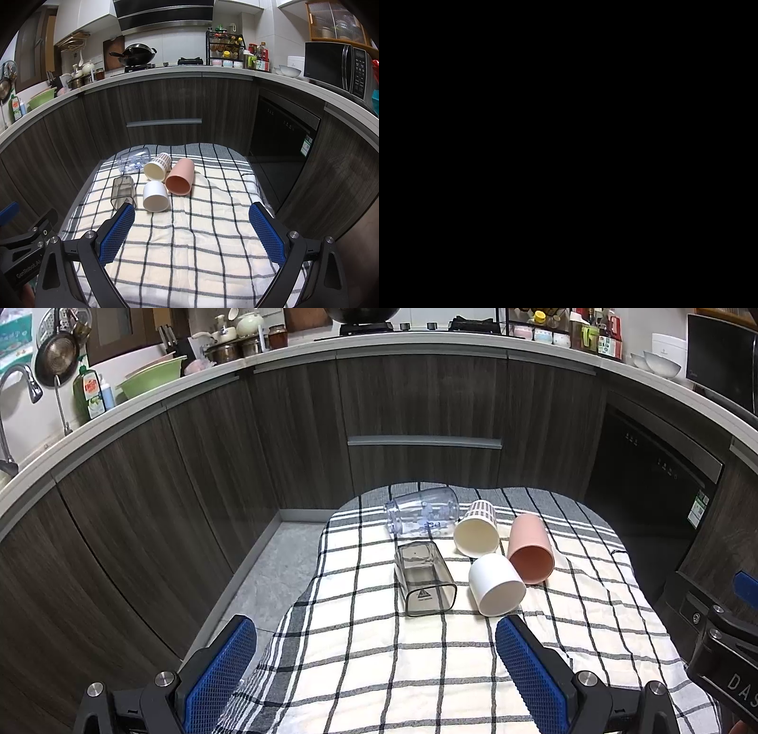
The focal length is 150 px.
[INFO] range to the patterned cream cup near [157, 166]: 42.7 centimeters
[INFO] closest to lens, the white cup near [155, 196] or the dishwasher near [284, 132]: The white cup
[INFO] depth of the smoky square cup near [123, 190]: 38.5 centimeters
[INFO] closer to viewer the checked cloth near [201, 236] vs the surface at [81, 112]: The checked cloth near [201, 236]
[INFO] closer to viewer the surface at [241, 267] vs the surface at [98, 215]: The surface at [241, 267]
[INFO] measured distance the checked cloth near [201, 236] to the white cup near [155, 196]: 14.6 centimeters
